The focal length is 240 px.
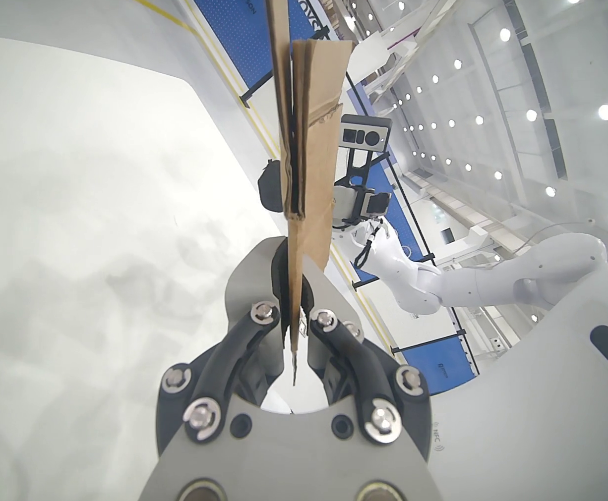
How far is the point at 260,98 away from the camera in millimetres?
2780

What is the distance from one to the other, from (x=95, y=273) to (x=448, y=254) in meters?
6.628

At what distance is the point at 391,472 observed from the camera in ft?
0.161

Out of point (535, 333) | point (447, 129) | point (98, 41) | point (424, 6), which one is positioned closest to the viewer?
point (535, 333)

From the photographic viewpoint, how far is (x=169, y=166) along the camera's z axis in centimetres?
41.2

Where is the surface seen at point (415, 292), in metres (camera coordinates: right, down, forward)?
(0.231, 0.087, 0.493)

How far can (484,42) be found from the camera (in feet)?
13.789

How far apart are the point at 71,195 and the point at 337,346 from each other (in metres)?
0.337

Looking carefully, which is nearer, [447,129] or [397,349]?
[397,349]

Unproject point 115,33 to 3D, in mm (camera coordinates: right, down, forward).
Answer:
(-1139, -1324, 1299)

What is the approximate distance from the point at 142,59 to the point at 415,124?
6852mm

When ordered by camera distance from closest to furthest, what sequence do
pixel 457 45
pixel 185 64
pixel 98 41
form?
1. pixel 98 41
2. pixel 185 64
3. pixel 457 45

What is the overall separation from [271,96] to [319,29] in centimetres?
79.9

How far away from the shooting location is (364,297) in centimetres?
359.1

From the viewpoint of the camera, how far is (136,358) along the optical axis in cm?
24.2

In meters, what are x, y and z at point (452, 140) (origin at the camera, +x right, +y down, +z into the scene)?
(3.830, -2.839, 6.168)

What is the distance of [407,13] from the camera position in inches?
184.88

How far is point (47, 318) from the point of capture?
18.7cm

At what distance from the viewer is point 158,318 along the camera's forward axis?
0.285m

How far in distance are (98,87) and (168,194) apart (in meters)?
0.188

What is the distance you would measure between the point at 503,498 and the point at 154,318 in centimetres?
45.0

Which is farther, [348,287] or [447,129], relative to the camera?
[447,129]

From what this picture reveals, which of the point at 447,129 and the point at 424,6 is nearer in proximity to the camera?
the point at 424,6
